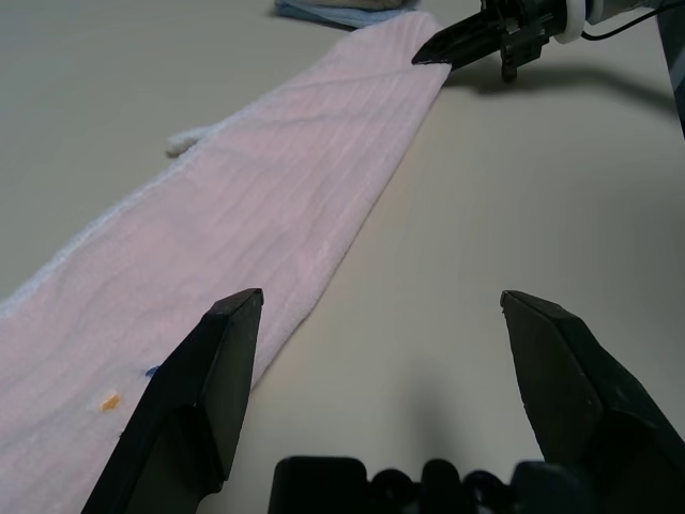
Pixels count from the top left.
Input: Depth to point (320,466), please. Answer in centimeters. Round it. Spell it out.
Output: six centimetres
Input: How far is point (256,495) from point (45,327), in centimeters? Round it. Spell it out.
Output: twelve centimetres
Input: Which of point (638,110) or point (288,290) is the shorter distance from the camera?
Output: point (288,290)
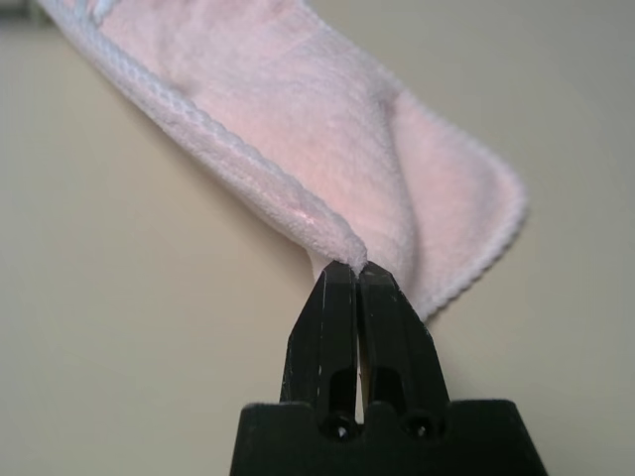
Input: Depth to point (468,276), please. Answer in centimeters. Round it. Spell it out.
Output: twenty-three centimetres
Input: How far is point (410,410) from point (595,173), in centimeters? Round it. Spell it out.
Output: thirty-one centimetres
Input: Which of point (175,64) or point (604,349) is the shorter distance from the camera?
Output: point (604,349)
